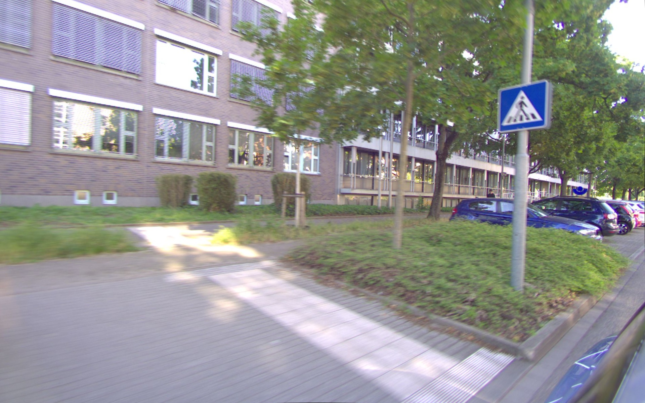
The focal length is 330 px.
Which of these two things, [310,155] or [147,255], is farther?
[310,155]

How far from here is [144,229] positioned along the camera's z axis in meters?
9.14

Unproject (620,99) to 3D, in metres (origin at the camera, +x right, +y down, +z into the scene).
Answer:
(9.01, -2.80, 9.92)

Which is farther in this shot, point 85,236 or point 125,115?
point 125,115

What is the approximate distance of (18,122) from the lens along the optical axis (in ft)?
40.9

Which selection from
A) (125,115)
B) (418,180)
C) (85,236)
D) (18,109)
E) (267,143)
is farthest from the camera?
(418,180)

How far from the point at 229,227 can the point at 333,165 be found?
49.5 feet

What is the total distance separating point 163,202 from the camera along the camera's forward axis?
14.2 meters

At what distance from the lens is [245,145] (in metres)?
19.1

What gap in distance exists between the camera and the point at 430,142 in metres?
32.2

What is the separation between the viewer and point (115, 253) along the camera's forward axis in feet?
20.5

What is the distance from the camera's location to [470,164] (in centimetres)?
3516

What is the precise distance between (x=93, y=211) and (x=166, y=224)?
112 inches

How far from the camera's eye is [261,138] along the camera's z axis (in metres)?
19.7

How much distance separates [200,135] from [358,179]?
1250 cm

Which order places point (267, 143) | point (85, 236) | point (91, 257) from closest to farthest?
point (91, 257) < point (85, 236) < point (267, 143)

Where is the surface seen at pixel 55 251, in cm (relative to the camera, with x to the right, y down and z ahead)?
(-460, 90, 585)

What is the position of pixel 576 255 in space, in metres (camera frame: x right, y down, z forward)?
(4.74, 1.01, 6.10)

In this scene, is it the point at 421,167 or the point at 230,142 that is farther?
the point at 421,167

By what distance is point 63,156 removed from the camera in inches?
531

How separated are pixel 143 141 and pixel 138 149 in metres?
0.43

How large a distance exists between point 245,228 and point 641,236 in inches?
654

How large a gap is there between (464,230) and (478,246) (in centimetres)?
126
